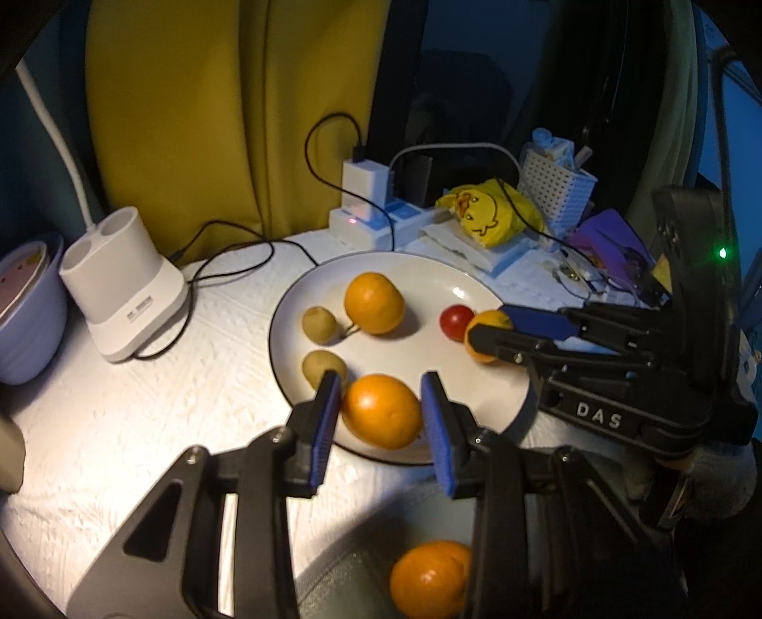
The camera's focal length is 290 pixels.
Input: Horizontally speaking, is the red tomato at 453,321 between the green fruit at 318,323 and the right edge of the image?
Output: yes
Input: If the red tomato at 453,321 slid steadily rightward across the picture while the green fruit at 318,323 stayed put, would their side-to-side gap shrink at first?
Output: no
